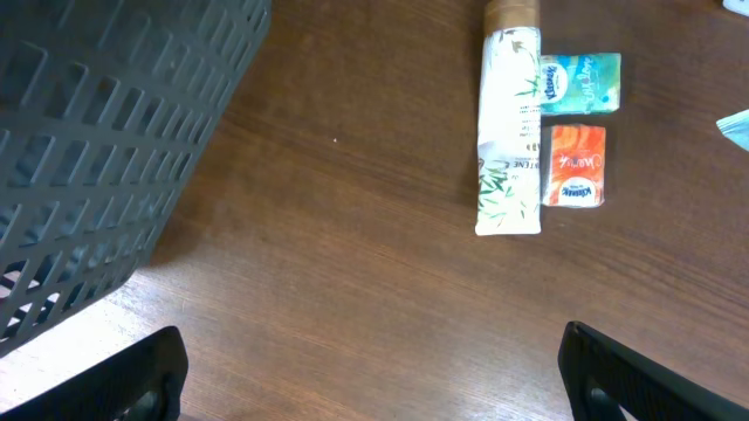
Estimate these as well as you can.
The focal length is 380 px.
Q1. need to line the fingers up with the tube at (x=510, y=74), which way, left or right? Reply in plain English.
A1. To center on the tube, the arm must translate right.

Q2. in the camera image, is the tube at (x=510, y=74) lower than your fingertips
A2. No.

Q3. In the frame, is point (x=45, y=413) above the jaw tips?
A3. No.

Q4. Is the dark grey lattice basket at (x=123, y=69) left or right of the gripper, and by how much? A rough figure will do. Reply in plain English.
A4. For the fingers to line up with the dark grey lattice basket, the hand should shift 133 mm to the left.

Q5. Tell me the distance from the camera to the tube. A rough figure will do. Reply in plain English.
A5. The tube lies at roughly 328 mm from the camera.

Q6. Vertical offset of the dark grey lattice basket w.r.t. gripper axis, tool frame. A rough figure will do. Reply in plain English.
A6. According to the wrist camera, the dark grey lattice basket sits relative to the claw's center line at 52 mm up.

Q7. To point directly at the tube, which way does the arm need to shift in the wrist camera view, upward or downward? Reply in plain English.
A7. In this camera frame, the fingers aim at the tube once they move up.

